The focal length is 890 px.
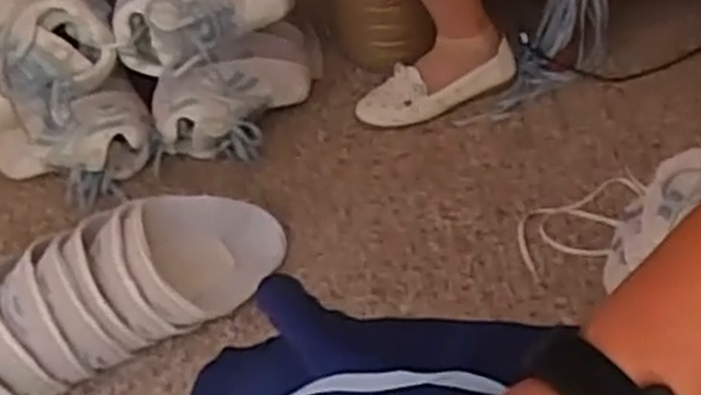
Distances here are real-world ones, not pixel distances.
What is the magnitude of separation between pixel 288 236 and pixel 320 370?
71.5cm

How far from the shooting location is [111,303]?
3.180 feet

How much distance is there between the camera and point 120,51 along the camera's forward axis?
1134 millimetres

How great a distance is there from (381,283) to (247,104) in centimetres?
33.1

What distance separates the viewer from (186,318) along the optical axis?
99.4 cm

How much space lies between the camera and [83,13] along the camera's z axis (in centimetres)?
109.5

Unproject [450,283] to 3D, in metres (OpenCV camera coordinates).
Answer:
(0.117, 0.099, 1.042)

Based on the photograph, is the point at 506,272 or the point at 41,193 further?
the point at 41,193

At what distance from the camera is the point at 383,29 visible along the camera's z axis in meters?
1.260

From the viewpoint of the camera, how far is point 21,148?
3.969 ft

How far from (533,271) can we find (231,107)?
0.459 m

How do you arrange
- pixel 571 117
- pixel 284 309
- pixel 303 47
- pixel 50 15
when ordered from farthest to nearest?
pixel 303 47 → pixel 571 117 → pixel 50 15 → pixel 284 309

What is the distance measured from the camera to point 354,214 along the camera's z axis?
3.744 ft

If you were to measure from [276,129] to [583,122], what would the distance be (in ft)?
1.386

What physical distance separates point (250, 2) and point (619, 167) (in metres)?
0.520

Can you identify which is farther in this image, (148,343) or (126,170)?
(126,170)

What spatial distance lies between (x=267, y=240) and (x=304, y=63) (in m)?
0.335

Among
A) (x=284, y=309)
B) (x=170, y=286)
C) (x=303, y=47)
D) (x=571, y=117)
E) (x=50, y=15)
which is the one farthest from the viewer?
(x=303, y=47)

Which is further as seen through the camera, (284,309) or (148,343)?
(148,343)

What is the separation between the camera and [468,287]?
1033 millimetres

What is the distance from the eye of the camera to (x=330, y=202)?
1163 mm

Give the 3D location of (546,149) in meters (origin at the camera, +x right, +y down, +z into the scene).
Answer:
(0.259, -0.063, 1.169)

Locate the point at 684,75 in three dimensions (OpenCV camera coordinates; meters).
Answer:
(0.459, -0.168, 1.209)
